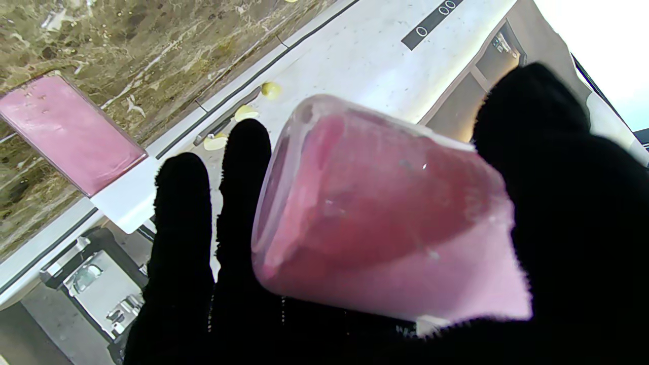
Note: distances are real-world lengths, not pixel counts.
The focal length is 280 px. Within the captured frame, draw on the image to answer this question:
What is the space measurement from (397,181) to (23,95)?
0.295m

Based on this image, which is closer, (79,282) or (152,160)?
(152,160)

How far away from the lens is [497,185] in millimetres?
78

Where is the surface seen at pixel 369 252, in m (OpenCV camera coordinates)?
(0.014, 0.019, 0.074)

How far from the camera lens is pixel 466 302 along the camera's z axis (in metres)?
0.081

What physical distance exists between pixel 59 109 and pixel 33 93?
2.2cm

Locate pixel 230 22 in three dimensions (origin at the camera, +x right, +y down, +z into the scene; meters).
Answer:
(-0.120, -0.224, 0.389)

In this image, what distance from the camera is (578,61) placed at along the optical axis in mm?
978

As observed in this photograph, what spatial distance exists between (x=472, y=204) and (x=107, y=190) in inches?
10.04

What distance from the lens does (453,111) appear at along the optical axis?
0.654 metres

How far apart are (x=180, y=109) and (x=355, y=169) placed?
1.624ft

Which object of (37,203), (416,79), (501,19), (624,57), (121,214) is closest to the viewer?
(121,214)

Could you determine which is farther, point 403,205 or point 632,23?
point 632,23

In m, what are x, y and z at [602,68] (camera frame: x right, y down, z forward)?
(1.036, -0.406, 0.976)

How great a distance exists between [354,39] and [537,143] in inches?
26.55

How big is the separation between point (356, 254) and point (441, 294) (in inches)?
1.15

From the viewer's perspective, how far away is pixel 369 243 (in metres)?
0.073

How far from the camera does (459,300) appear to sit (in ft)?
0.265

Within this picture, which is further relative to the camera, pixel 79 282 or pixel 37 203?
pixel 79 282

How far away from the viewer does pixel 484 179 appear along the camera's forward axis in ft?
0.259

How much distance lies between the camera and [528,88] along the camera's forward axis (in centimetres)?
6.2

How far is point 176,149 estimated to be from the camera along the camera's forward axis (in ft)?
1.676

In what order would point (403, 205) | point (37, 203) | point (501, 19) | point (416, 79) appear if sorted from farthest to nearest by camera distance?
1. point (501, 19)
2. point (416, 79)
3. point (37, 203)
4. point (403, 205)
